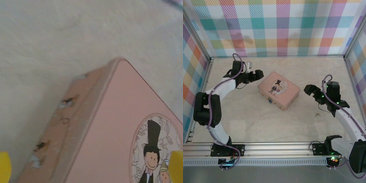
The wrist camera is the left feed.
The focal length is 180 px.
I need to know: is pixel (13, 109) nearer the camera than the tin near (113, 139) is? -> No
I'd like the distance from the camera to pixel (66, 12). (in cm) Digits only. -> 26.9
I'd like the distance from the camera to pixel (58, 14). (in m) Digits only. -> 0.258
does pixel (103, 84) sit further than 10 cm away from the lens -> Yes
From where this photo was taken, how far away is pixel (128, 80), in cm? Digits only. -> 19.6
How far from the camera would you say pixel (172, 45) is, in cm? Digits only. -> 48.5
